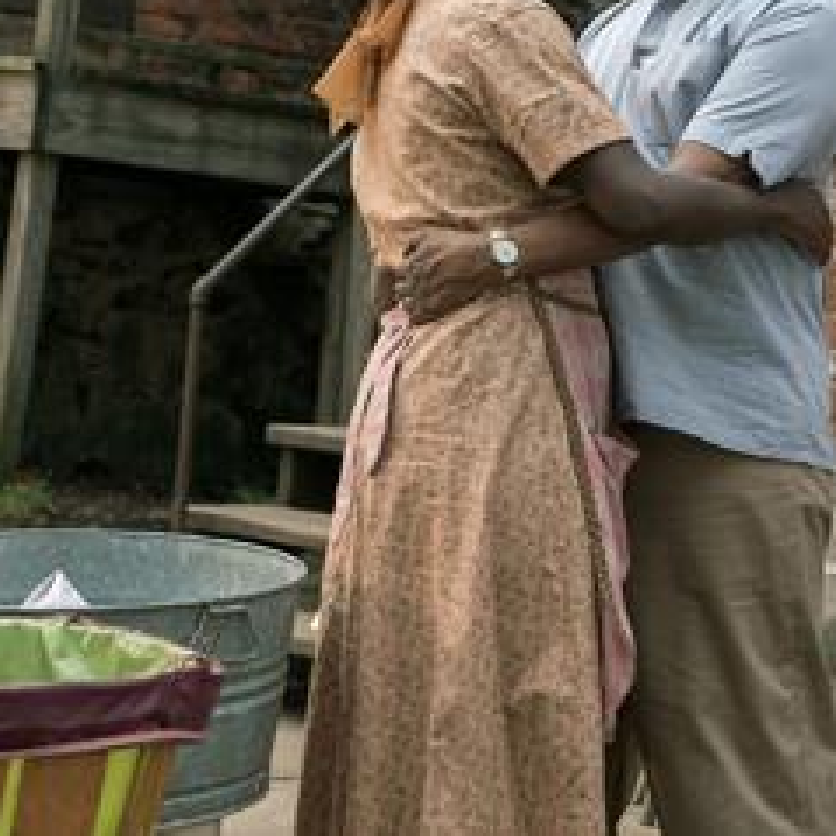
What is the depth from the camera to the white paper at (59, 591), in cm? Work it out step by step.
Edges: (22, 604), (89, 604)
Actual size across the line of sight ≈ 8.4 cm
Apparent size = 89 - 22 = 67 px
Focal length ≈ 2560 px
Depth = focal length × actual size / apparent size = 2560 × 8.4 / 67 = 321.0 cm
